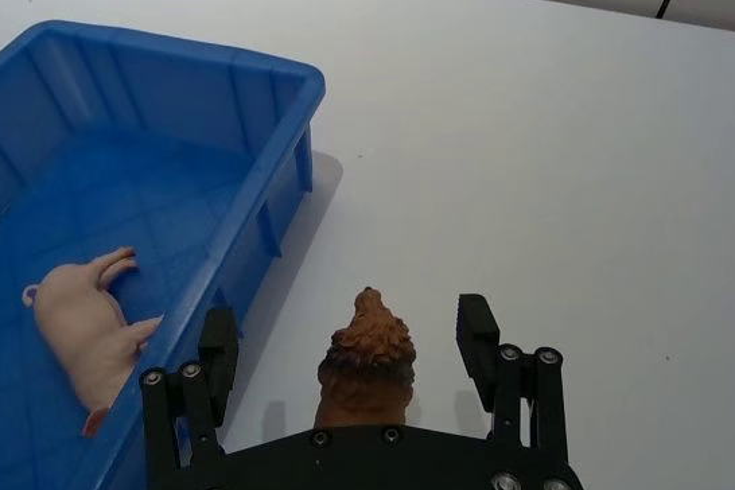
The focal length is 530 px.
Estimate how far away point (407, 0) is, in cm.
43.9
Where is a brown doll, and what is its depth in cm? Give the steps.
Pixel: (365, 369)
Edges: (325, 356), (413, 361)
Span in pixels = √((413 - 325)² + (361 - 356)²) = 88 px
Real span ≈ 3.0 cm
Distance = focal length · real span / span in pixels = 530 · 3.0 / 88 = 18.1 cm
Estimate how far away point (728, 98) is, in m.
0.348
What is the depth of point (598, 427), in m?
0.221
